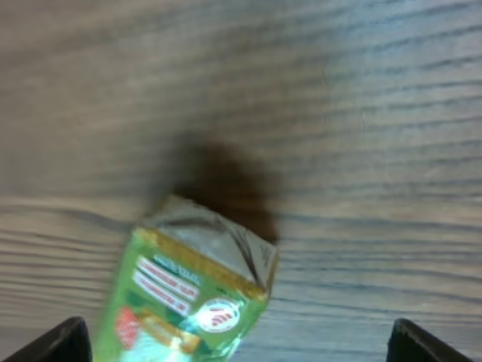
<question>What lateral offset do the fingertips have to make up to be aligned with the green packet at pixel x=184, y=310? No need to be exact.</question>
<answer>0.02 m left</answer>
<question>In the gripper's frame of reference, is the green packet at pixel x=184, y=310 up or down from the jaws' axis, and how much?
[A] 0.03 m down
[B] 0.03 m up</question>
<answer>A</answer>
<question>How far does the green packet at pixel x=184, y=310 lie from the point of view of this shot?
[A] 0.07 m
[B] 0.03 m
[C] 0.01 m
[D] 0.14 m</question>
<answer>D</answer>
